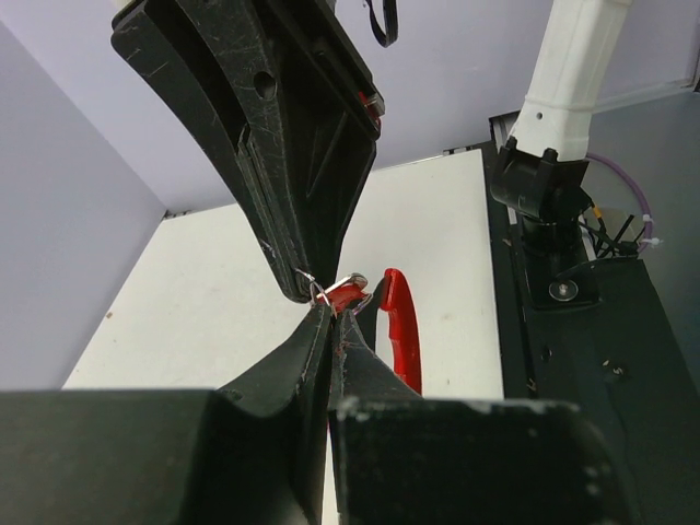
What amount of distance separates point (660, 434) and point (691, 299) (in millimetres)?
152

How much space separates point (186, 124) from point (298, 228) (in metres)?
0.063

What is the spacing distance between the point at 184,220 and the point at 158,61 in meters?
0.821

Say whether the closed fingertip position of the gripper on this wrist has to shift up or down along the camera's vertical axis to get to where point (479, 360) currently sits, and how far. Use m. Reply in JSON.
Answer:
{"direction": "down", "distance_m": 0.086}

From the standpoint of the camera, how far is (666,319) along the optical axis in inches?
16.81

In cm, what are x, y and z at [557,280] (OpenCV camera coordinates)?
(24.2, 1.5, 49.3)

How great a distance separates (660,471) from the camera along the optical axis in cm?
35.1

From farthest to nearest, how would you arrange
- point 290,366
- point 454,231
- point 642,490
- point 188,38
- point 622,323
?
1. point 454,231
2. point 622,323
3. point 642,490
4. point 188,38
5. point 290,366

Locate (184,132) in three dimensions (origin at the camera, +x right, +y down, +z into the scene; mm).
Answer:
(-322, -265, 842)

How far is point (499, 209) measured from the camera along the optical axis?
0.614 m

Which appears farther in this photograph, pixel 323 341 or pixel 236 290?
pixel 236 290

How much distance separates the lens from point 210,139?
0.171m

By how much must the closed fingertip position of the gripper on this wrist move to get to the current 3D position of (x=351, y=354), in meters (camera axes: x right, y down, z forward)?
(0.006, 0.003, -0.051)

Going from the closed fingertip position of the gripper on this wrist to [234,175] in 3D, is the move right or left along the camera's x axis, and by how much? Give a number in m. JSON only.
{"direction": "left", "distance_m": 0.040}

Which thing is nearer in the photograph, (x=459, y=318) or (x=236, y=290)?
(x=459, y=318)

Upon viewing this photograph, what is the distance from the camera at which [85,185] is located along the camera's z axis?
2.674ft

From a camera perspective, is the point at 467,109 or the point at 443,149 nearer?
the point at 467,109

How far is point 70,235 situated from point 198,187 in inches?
10.81

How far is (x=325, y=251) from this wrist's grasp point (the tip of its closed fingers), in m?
0.037

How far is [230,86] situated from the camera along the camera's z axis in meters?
0.163

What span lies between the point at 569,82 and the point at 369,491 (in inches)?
17.29

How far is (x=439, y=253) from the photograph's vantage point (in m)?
0.600

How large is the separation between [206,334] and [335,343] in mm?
602

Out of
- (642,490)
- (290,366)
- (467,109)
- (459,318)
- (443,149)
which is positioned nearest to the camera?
(290,366)

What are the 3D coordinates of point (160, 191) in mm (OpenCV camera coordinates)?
(-427, -172, 974)

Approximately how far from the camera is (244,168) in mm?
167

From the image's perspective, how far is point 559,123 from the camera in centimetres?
40.1
